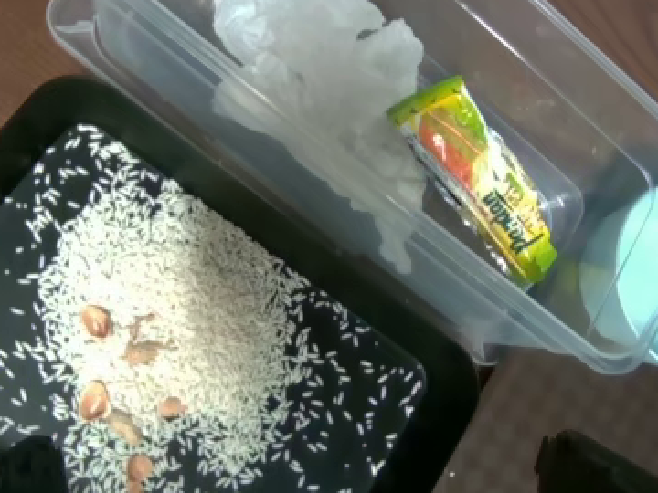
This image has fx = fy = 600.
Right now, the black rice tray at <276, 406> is 23.3 centimetres from the gripper tips.
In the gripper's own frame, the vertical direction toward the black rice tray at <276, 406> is down.
